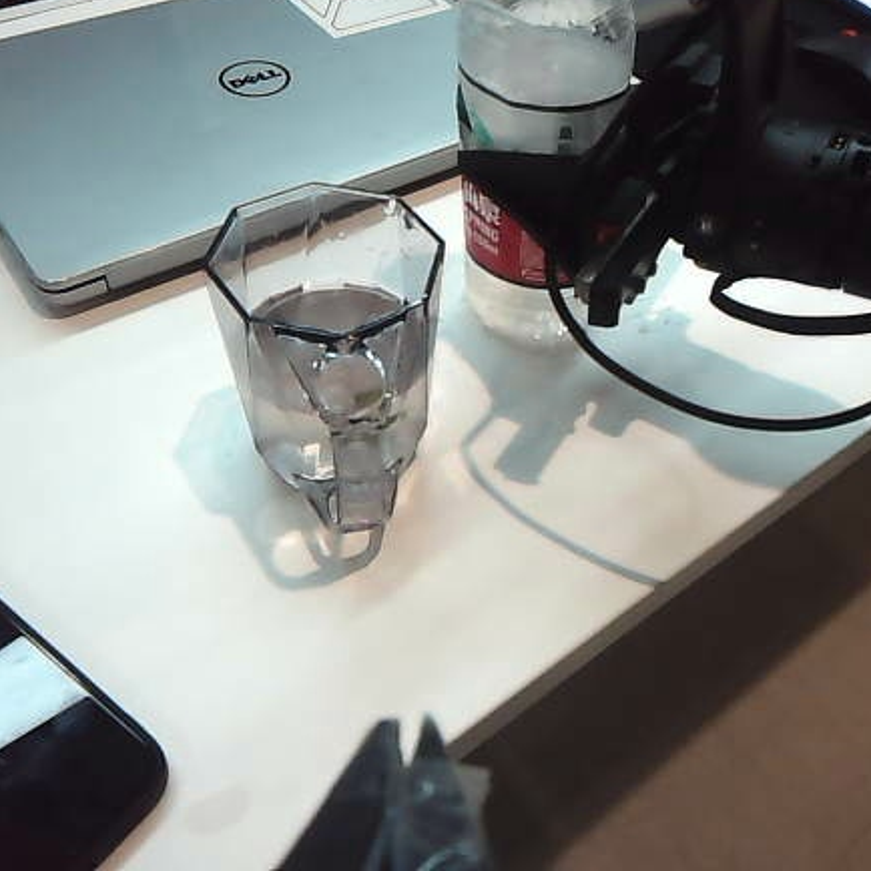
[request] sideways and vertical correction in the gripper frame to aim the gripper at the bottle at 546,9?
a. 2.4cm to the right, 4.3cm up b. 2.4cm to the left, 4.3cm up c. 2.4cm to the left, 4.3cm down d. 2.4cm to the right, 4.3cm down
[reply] a
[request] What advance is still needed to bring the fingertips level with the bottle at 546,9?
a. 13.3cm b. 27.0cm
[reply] b
